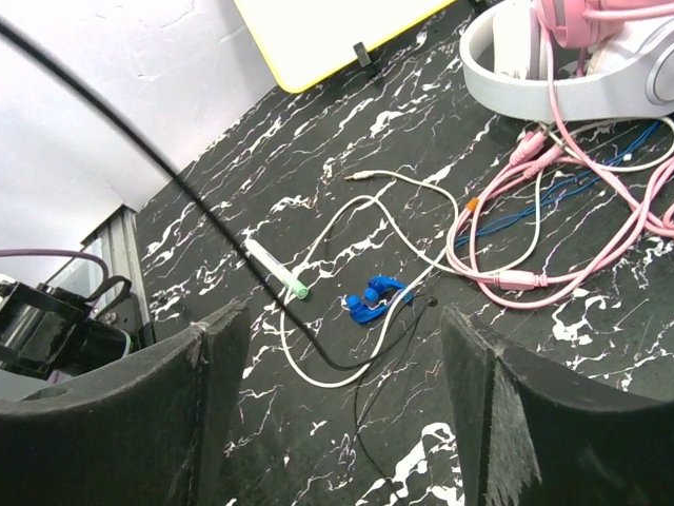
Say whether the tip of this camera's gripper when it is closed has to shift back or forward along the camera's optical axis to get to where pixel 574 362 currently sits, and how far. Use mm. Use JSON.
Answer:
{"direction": "forward", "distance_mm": 127}

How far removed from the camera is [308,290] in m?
0.433

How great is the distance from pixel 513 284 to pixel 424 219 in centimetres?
11.3

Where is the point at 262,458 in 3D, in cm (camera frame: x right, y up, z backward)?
(-5.9, -16.4, -36.6)

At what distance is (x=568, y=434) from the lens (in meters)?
0.057

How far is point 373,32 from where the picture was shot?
22.13 inches

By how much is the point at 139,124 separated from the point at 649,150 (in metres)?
0.653

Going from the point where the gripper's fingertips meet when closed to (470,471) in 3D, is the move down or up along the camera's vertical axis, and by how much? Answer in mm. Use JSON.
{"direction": "down", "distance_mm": 34}

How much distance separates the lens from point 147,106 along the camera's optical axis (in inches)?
26.96

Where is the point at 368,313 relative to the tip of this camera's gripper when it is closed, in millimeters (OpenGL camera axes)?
(24, -31, -227)

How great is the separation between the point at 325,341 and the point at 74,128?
0.516 metres

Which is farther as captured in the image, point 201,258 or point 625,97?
point 201,258

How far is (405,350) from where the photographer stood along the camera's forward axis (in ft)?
1.136

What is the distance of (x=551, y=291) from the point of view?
1.011ft

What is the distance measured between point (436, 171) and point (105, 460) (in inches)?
15.66

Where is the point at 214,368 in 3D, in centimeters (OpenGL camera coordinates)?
(-3.0, -2.9, -11.5)

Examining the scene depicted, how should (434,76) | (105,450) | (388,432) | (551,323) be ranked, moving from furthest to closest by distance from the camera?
(434,76) → (388,432) → (551,323) → (105,450)

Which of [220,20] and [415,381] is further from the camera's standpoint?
[220,20]

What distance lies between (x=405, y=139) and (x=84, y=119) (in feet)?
1.545

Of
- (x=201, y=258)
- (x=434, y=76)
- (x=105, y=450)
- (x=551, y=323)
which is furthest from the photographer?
(x=201, y=258)

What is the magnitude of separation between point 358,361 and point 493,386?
0.926ft

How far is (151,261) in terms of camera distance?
2.056 feet

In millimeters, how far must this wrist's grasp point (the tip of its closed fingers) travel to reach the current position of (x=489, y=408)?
66

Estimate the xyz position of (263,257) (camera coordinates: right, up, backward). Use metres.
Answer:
(-0.077, -0.005, -0.494)

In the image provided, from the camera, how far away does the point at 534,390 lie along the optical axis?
0.073 m

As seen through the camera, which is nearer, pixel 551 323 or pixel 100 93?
pixel 551 323

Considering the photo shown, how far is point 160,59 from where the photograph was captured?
658 mm
